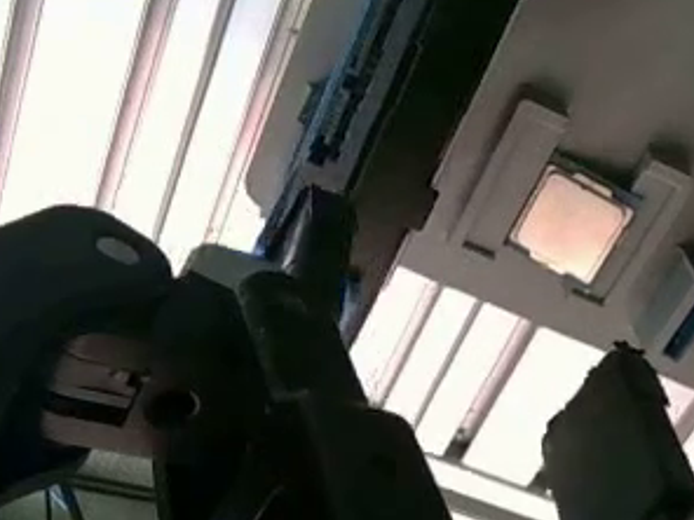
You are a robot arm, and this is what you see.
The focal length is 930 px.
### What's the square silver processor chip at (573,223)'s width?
0.032 m

